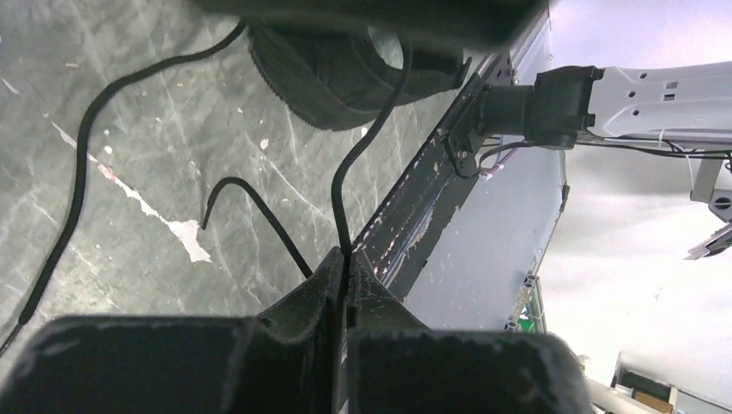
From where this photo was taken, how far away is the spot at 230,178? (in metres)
0.250 metres
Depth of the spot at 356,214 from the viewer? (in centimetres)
35.4 centimetres
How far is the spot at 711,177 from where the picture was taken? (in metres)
0.706 metres
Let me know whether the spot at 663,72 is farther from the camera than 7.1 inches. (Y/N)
Y
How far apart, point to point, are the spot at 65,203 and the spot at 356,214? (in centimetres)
22.1 centimetres
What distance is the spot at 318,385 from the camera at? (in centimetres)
6.1 centimetres
